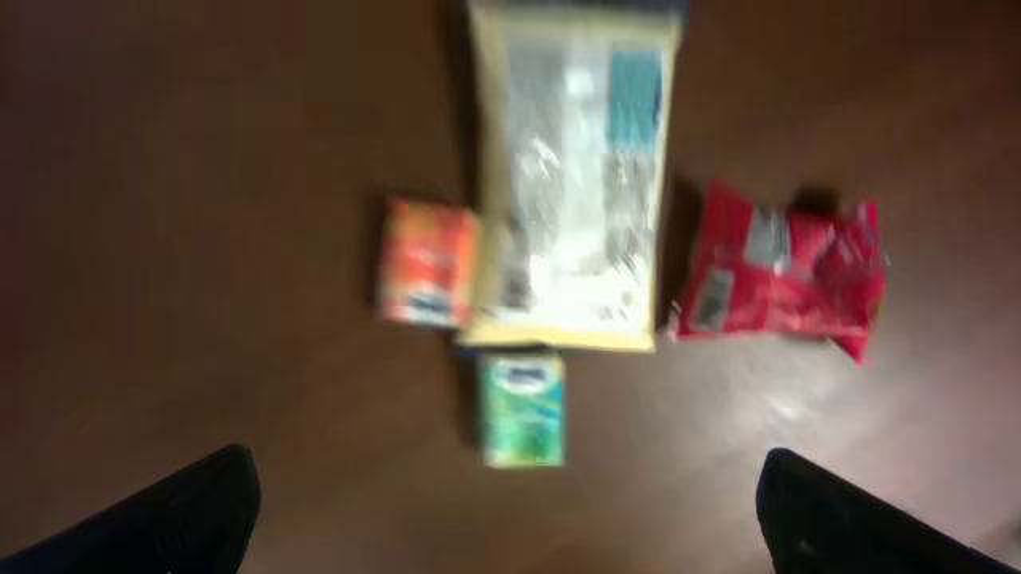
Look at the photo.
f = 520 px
From the look of it, the red packet seen at x=426, y=268 is 33.1 centimeters from the camera.
At full length, the teal pack measures close to 7.8 centimeters.
A gripper closing on the teal pack needs an opening of about 5.5 centimeters.
The depth of the teal pack is 35.0 centimeters.
